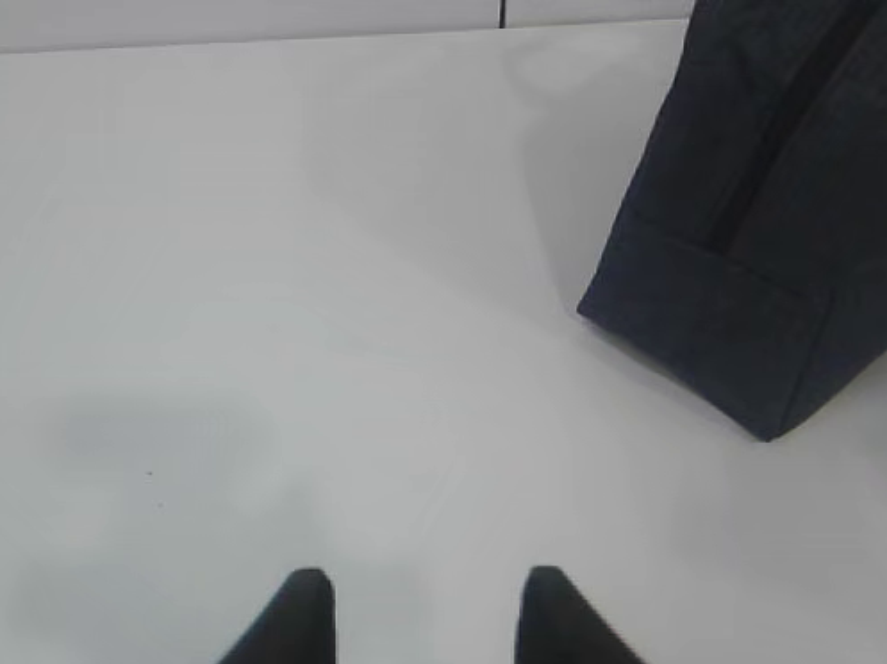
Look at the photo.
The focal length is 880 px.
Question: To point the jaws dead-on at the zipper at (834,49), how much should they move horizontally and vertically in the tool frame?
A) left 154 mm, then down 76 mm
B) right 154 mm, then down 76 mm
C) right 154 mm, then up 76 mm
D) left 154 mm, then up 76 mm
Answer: C

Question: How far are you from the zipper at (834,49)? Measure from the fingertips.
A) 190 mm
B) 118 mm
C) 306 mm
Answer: C

